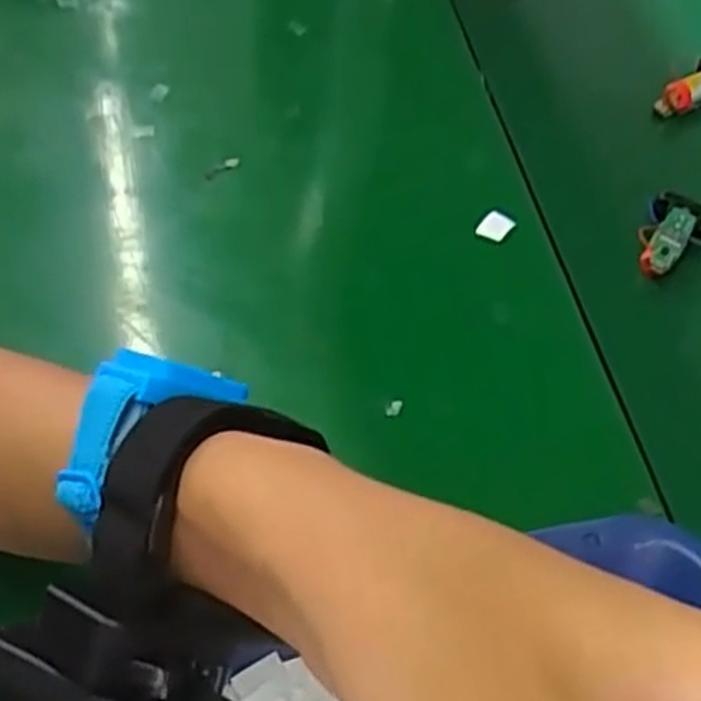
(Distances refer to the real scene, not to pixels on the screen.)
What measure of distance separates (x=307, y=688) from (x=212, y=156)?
304 millimetres

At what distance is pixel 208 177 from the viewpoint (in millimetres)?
519

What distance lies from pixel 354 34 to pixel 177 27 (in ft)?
0.39

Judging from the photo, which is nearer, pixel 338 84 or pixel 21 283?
pixel 21 283

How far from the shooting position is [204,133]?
54.8cm

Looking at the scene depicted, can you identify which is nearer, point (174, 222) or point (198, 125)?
point (174, 222)

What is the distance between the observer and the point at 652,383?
52.1 centimetres

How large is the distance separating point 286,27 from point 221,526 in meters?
0.48

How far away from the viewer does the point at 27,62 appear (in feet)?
1.89

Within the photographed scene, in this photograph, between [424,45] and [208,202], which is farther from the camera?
[424,45]

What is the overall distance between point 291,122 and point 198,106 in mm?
63

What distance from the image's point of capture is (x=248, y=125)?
55.6 centimetres

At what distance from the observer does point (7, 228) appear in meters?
0.50

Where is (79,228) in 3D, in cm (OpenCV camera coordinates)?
(-13.7, -6.1, 48.7)

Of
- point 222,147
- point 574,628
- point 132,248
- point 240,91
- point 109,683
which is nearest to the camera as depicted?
point 574,628

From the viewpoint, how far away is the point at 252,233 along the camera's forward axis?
49.6 cm

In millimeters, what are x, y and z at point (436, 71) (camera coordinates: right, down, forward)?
(54, -174, 600)

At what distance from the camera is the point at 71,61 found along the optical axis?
57.4cm

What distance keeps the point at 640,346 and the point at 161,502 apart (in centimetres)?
37.3

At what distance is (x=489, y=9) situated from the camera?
647mm

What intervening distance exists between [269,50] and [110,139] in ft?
0.45

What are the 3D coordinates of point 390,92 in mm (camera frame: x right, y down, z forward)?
(25, -155, 579)

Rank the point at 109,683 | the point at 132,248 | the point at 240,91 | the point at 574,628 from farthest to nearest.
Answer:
the point at 240,91, the point at 132,248, the point at 109,683, the point at 574,628
